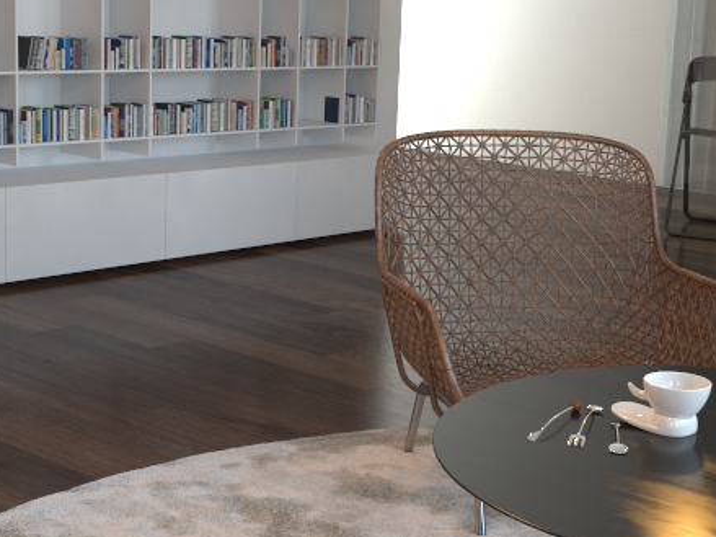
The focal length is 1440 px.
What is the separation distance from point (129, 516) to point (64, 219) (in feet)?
7.16

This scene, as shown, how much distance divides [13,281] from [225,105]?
1.10 meters

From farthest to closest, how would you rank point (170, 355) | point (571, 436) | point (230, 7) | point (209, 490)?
point (230, 7) > point (170, 355) > point (209, 490) > point (571, 436)

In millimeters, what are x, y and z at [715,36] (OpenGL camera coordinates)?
(957, 621, -3799)

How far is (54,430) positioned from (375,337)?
1204 mm

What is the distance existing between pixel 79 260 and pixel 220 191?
2.10 ft

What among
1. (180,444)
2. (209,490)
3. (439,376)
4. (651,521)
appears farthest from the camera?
(180,444)

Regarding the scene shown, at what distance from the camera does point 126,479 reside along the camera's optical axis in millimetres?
3017

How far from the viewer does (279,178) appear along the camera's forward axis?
5521 mm

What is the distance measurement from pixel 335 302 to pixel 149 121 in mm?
1036

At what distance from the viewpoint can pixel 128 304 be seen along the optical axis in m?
4.58

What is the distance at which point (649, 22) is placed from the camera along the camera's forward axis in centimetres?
768

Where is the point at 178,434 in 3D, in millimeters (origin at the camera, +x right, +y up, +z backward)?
(-405, -379, -3333)

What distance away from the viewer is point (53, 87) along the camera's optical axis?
5.15m

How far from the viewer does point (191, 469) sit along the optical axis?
308cm

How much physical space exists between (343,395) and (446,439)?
1.84 meters

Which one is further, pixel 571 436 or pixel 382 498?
pixel 382 498

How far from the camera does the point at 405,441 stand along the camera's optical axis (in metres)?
3.30

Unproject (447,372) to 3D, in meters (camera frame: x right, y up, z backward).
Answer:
(0.17, -0.19, -2.66)

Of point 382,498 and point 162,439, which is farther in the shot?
point 162,439

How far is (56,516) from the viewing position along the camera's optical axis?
9.22ft

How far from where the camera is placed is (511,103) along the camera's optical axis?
27.5ft

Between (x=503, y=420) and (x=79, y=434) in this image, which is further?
(x=79, y=434)
